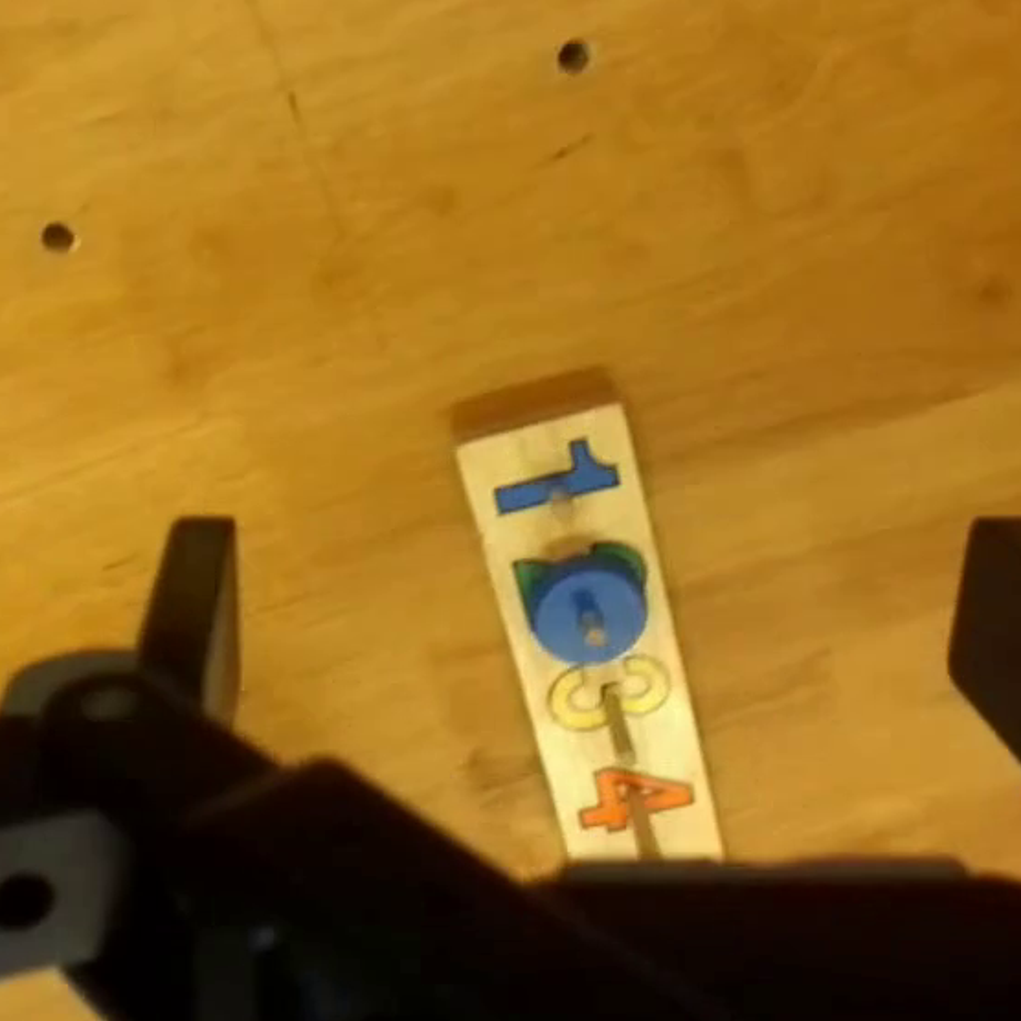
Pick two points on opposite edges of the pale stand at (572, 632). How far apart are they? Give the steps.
True size ≈ 5.5 cm
Endpoints: (510, 647), (673, 609)
Size in the image = √((673 − 510)² + (647 − 609)²) = 167 px
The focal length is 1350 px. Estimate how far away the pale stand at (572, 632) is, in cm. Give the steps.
Distance from the camera = focal length × true size / size in the image = 1350 × 5.5 / 167 = 44.5 cm
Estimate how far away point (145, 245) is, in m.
0.402
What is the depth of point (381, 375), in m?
0.419
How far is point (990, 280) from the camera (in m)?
0.409
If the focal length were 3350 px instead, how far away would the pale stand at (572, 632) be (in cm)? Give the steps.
Distance from the camera = focal length × true size / size in the image = 3350 × 5.5 / 167 = 110.3 cm
